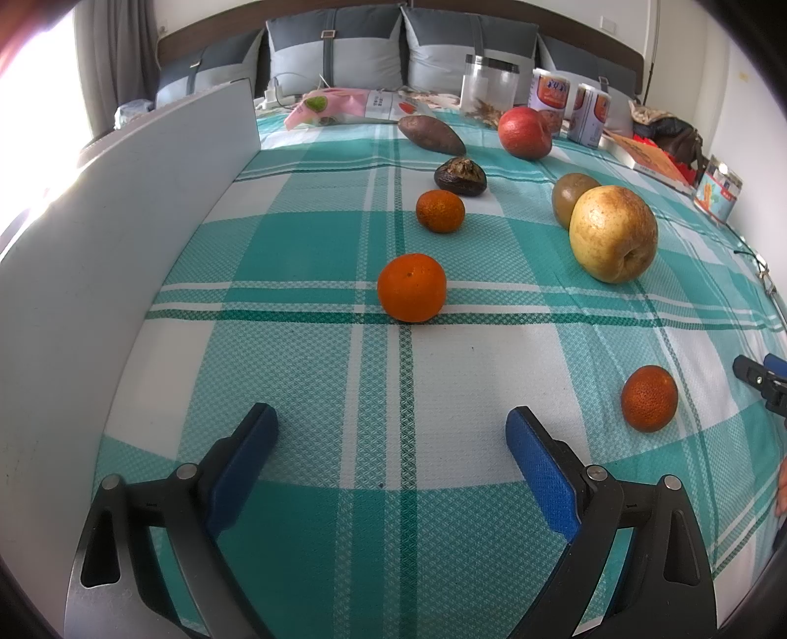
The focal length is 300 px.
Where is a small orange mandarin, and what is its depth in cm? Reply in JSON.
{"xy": [411, 285], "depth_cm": 13.2}
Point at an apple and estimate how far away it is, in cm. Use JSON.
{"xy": [613, 231], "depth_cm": 13.1}
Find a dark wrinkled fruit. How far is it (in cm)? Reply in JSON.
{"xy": [460, 176], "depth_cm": 20.9}
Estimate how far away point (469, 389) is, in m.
0.12
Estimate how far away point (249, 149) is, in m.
0.28
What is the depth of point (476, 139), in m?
0.33
